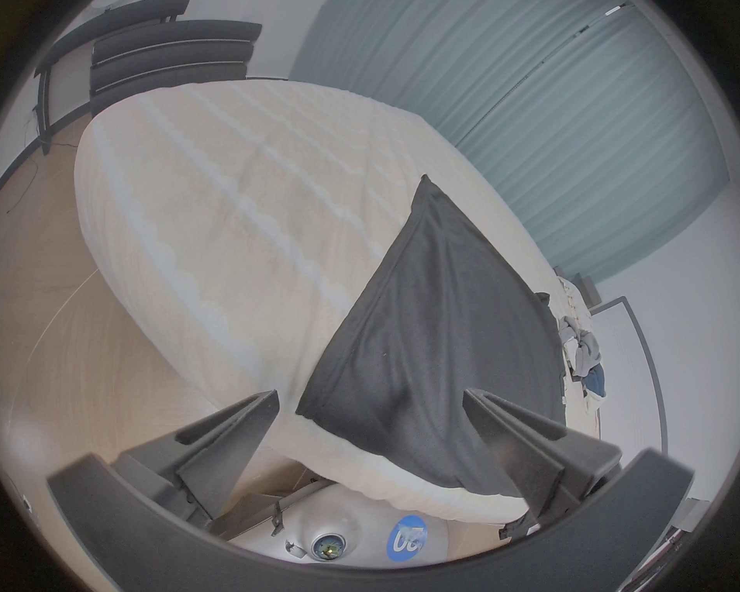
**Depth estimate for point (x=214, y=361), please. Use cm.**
10.2

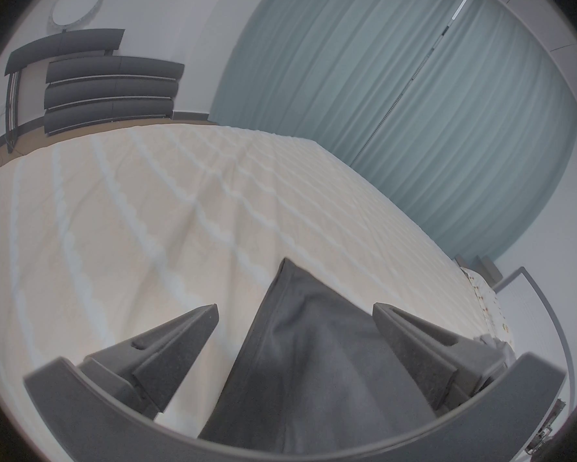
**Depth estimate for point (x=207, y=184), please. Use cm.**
24.0

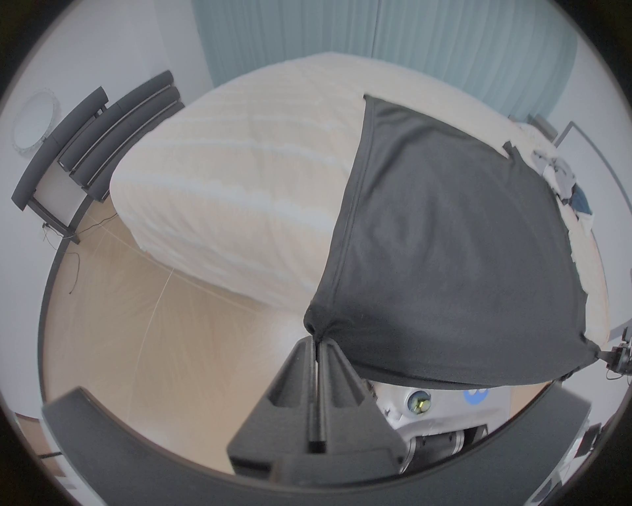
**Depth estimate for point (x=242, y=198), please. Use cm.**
15.2

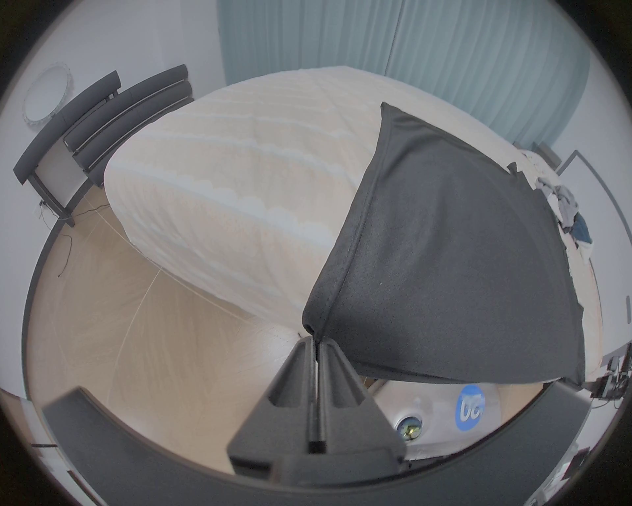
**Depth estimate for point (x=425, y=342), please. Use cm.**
11.4

